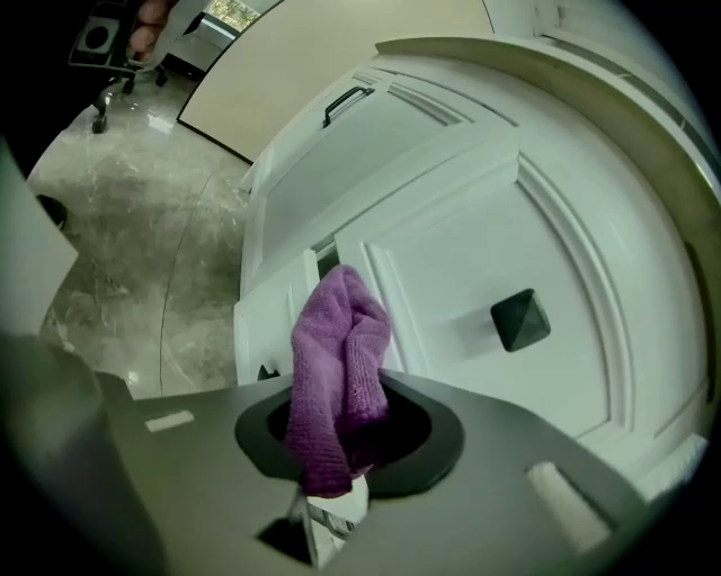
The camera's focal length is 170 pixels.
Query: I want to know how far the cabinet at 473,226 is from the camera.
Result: 11.0 cm
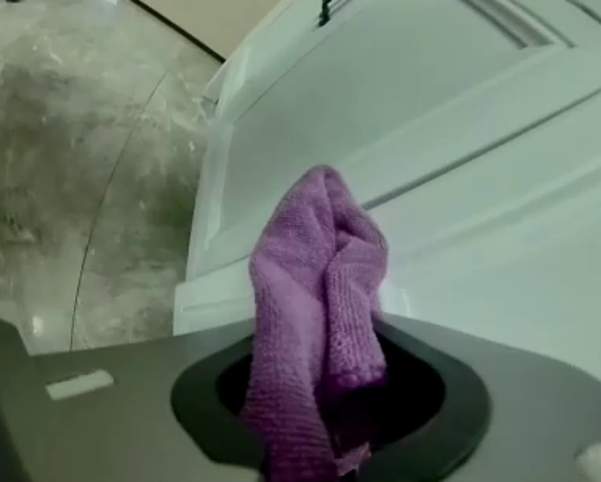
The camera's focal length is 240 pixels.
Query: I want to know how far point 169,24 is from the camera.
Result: 58.6 cm
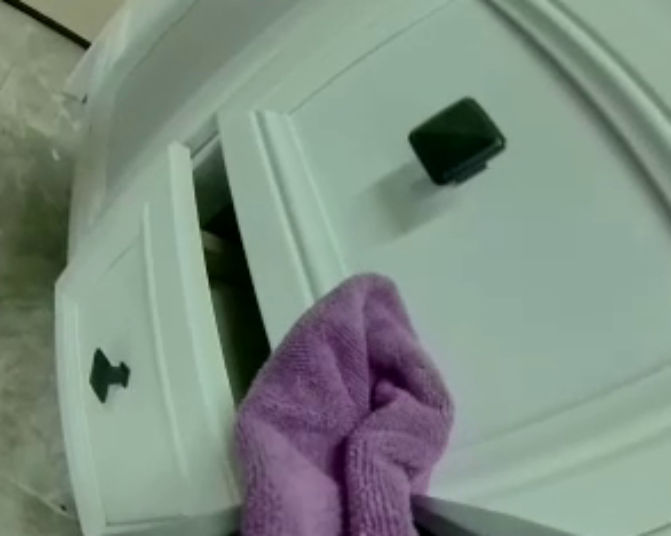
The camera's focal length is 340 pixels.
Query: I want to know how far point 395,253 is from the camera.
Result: 14.4 cm
